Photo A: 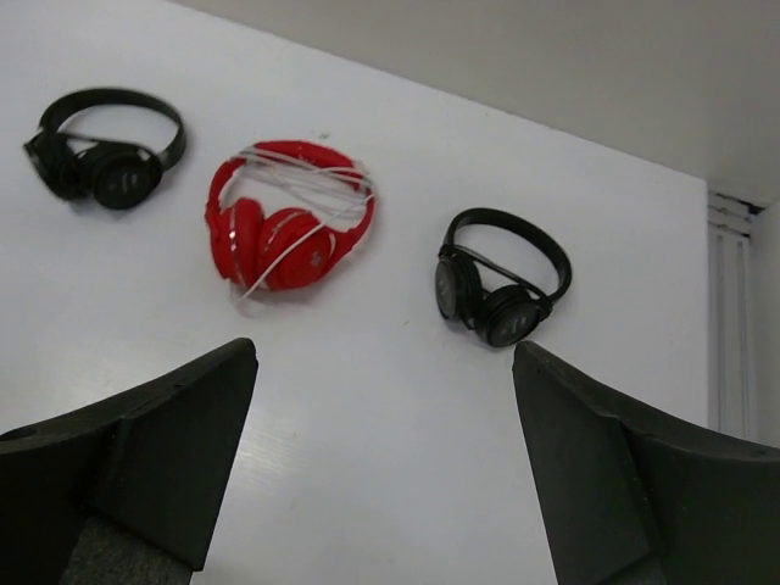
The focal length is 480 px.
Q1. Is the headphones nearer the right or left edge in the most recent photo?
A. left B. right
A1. A

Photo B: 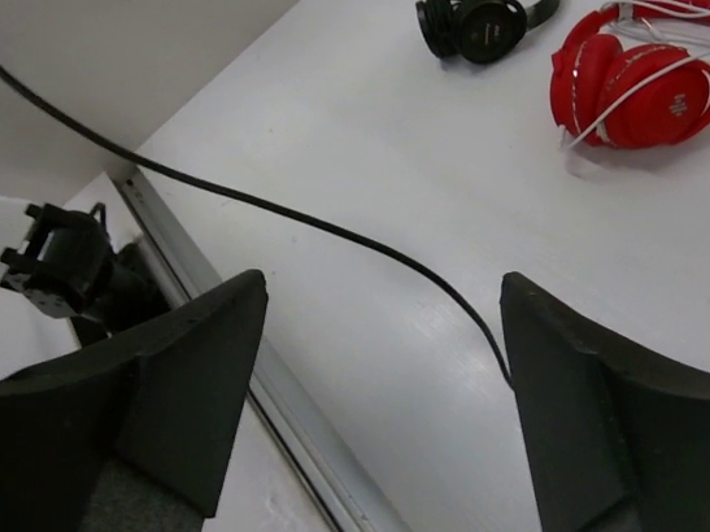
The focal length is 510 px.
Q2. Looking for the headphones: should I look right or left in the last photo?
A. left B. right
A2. B

